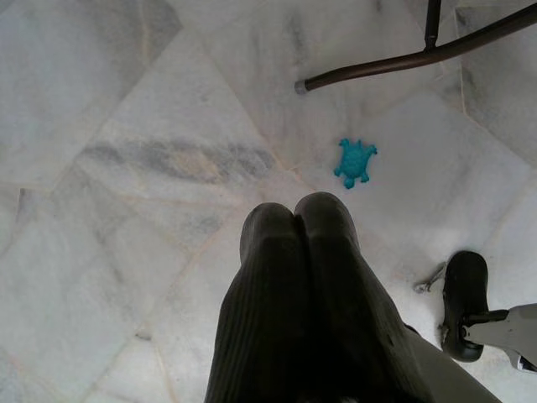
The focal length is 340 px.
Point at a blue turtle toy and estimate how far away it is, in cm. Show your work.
Pixel: (357, 155)
Edges: (350, 187), (359, 140)
Span in the image = sqrt((359 - 350)^2 + (187 - 140)^2) = 48 px
Real span: about 8.9 cm
Distance = focal length * real span / span in the image = 340 * 8.9 / 48 = 63.0 cm
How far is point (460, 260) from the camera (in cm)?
61.8
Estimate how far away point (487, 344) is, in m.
0.515
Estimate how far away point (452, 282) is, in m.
0.610
